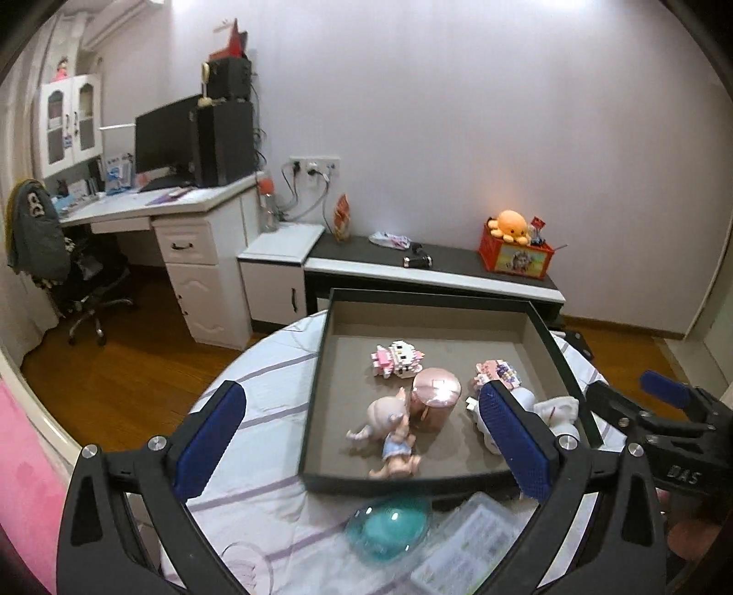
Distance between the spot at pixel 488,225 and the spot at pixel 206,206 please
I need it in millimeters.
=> The direct distance between the spot at pixel 488,225 and the spot at pixel 206,206 works out to 1176 millimeters.
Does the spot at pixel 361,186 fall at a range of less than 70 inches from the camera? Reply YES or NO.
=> YES
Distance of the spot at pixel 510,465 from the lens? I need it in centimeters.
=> The distance between the lens and the spot at pixel 510,465 is 7.4 centimeters.
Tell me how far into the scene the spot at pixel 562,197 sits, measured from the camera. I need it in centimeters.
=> The z-distance from the camera to the spot at pixel 562,197 is 112.7 centimeters.
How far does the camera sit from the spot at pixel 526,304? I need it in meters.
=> From the viewpoint of this photo, the spot at pixel 526,304 is 0.353 meters away.
